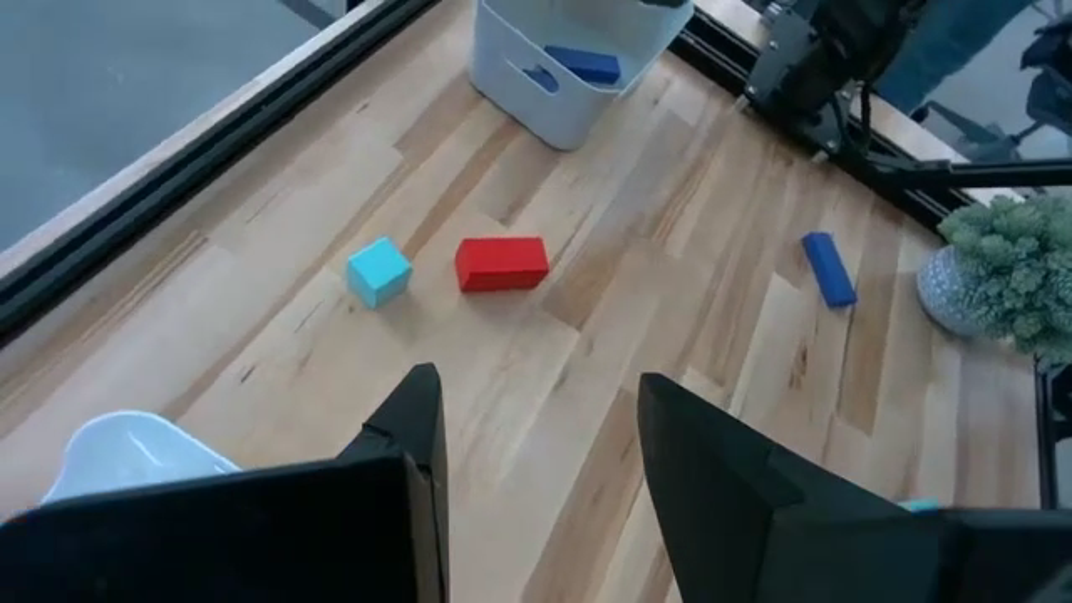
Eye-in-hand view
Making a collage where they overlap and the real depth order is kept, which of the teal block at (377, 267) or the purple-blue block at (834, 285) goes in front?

the teal block

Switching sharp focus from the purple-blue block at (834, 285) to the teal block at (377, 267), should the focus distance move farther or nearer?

nearer

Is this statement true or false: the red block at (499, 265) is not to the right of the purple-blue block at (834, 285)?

true

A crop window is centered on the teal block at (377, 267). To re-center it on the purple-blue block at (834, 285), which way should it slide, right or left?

right

